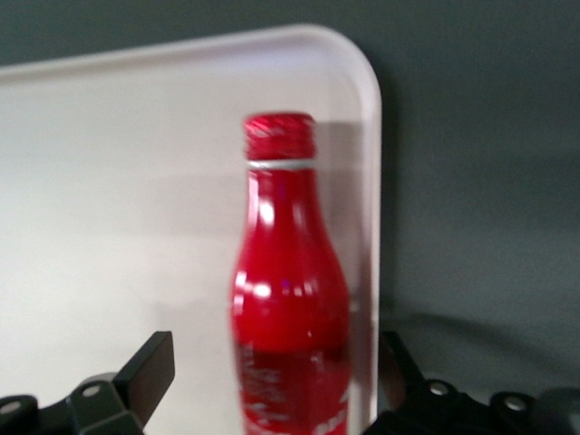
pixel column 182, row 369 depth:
8.6 inches.
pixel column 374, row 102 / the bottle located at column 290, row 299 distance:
3.8 inches.
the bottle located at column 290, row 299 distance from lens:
5.5 inches.
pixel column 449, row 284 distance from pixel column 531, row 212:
1.9 inches.
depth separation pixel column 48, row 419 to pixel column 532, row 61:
2.1 inches.
